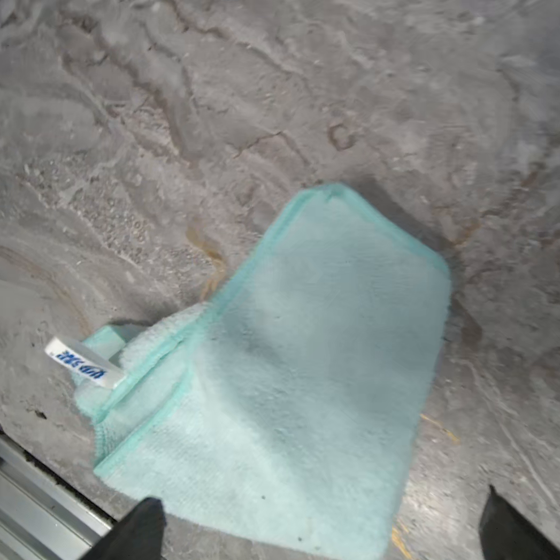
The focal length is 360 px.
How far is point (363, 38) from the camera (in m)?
0.181
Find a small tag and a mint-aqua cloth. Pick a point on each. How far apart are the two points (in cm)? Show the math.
Small tag: at (75, 357), depth: about 17.0 cm
Mint-aqua cloth: at (257, 422), depth: about 15.7 cm
Offset in the image plane: about 9.2 cm
Depth offset = 17.0 - 15.7 = 1.3 cm
Straight-line distance = sqrt(offset in the image plane^2 + depth offset^2) = sqrt(9.2^2 + 1.3^2) = 9.3 cm
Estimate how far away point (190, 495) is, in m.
0.171
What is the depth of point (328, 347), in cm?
16.4
